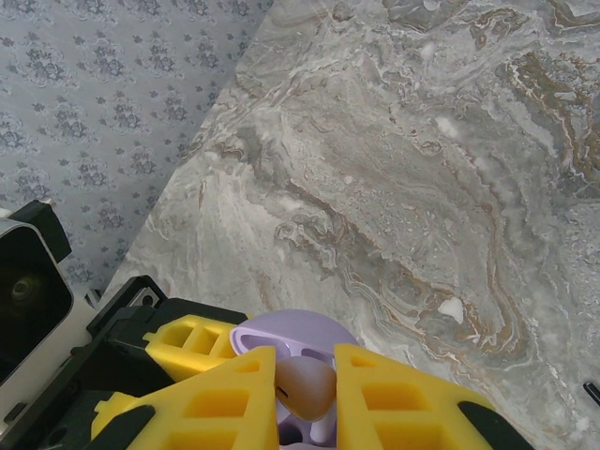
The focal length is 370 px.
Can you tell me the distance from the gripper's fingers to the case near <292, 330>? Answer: 1.6 cm
